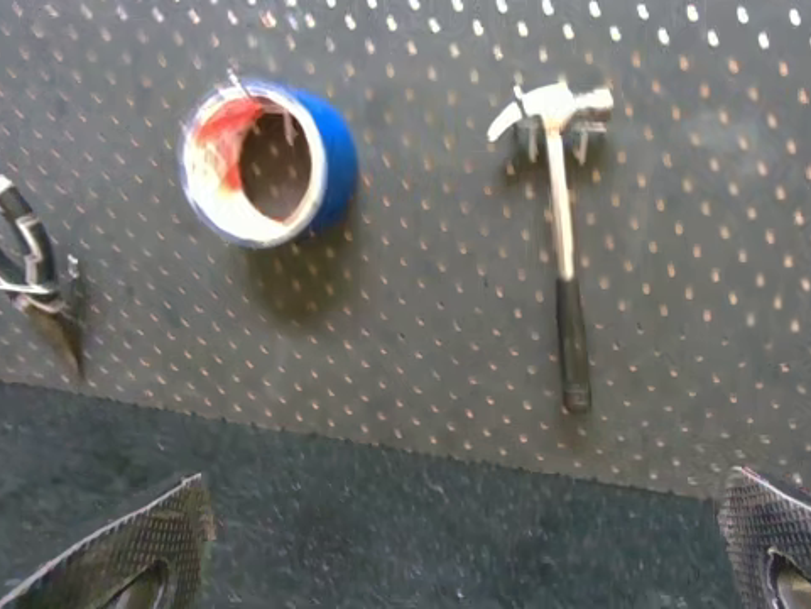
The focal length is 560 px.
Distance from the claw tips to the hammer seen at (560,237) is estimated at 245 millimeters.
